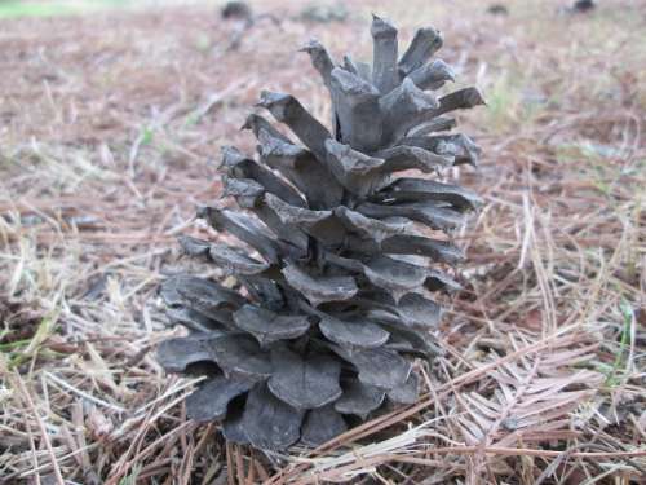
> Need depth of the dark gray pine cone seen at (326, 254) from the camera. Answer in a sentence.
It's roughly 21.7 centimetres from the lens.
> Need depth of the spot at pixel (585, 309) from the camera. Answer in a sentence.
It's roughly 26.2 centimetres from the lens.
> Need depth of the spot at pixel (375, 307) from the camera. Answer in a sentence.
It's roughly 22.0 centimetres from the lens.
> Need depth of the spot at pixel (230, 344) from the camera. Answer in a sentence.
It's roughly 21.8 centimetres from the lens.
